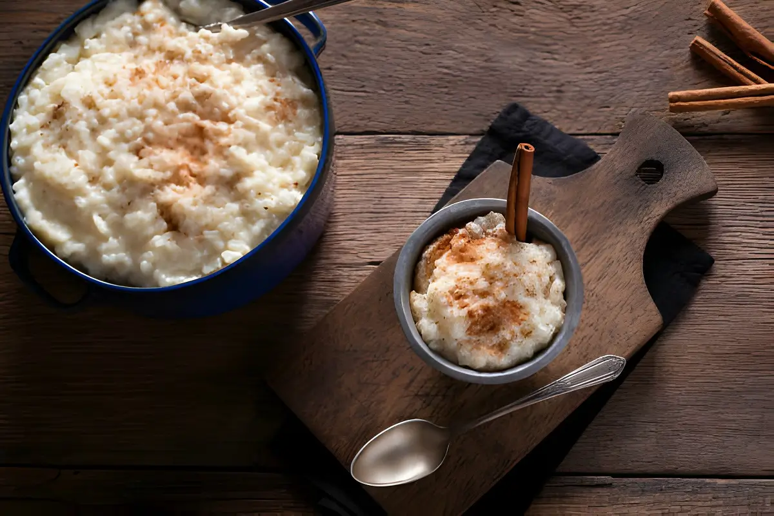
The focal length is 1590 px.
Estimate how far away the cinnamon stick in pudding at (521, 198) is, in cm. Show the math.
Opposite edges: (525, 143), (516, 239)
Actual size across the line of sight ~ 5.5 cm
Size in pixels = sqrt((525 - 516)**2 + (239 - 143)**2) = 96 px
Depth = focal length * actual size / size in pixels = 1590 * 5.5 / 96 = 91.1 cm
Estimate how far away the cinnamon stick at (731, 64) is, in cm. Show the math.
Opposite edges: (695, 36), (765, 84)
Actual size across the line of sight ~ 5.4 cm
Size in pixels = sqrt((765 - 695)**2 + (84 - 36)**2) = 85 px
Depth = focal length * actual size / size in pixels = 1590 * 5.4 / 85 = 101.0 cm
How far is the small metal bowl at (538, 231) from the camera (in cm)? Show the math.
Opposite edges: (393, 288), (584, 289)
Actual size across the line of sight ~ 11.0 cm
Size in pixels = sqrt((584 - 393)**2 + (289 - 288)**2) = 191 px
Depth = focal length * actual size / size in pixels = 1590 * 11.0 / 191 = 91.6 cm
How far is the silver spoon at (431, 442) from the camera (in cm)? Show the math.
Opposite edges: (357, 482), (613, 355)
Actual size across the line of sight ~ 16.8 cm
Size in pixels = sqrt((613 - 357)**2 + (482 - 355)**2) = 286 px
Depth = focal length * actual size / size in pixels = 1590 * 16.8 / 286 = 93.4 cm
